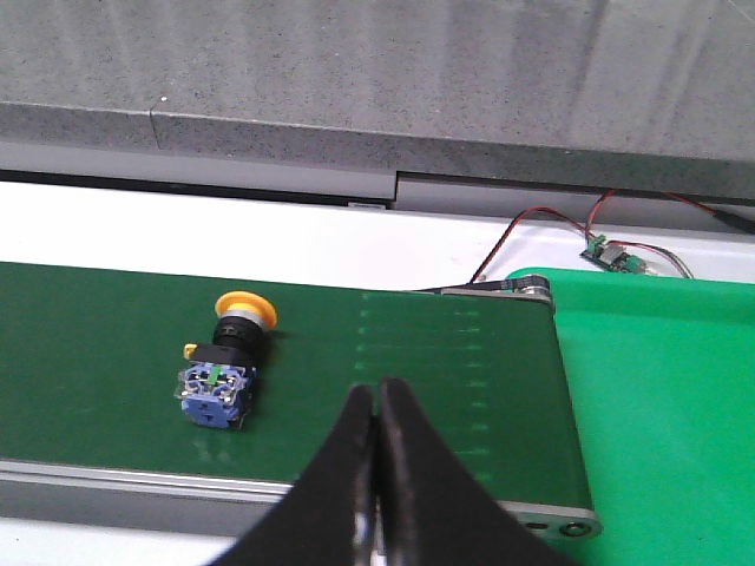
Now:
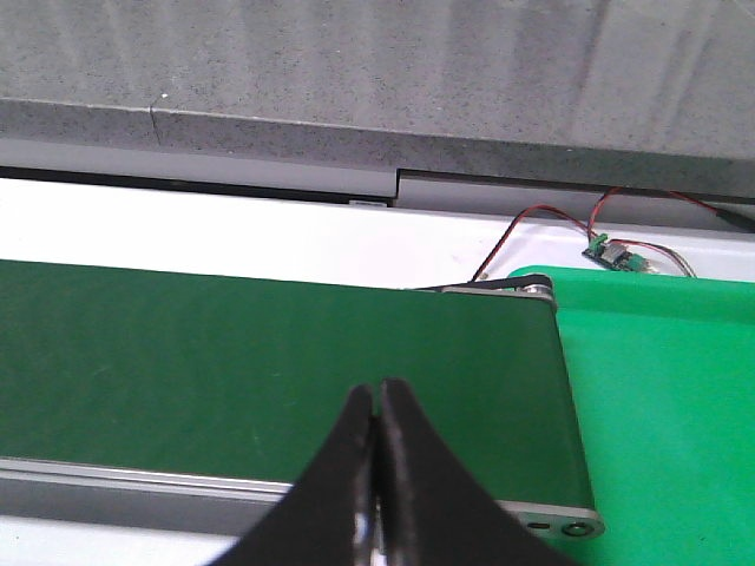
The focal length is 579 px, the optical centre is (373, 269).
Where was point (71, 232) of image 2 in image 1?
[71, 235]
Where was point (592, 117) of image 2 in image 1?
[590, 119]
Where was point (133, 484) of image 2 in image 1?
[133, 485]
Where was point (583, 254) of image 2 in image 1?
[581, 255]
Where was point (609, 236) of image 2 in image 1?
[607, 237]
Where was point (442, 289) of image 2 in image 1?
[441, 291]
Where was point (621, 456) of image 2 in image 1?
[619, 457]
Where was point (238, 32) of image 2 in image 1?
[237, 35]
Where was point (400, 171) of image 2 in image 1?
[399, 173]
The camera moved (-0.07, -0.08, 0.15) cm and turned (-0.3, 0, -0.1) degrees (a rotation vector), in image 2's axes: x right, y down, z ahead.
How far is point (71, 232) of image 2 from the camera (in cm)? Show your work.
Same point in image 1: (71, 235)
Lens distortion: small
Without the rotation = (71, 235) rotated by (0.3, 0, 0.1) degrees = (71, 231)
Parallax in y = 231 - 232 = -1 px, too small to triangulate
Depth ≈ 54.4 cm
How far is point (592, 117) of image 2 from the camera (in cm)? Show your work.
Same point in image 1: (590, 119)
Lens distortion: small
Without the rotation = (590, 119) rotated by (0.3, 0, 0.1) degrees = (591, 116)
Parallax in x = 591 - 592 = -1 px, too small to triangulate
Depth ≈ 55.4 cm
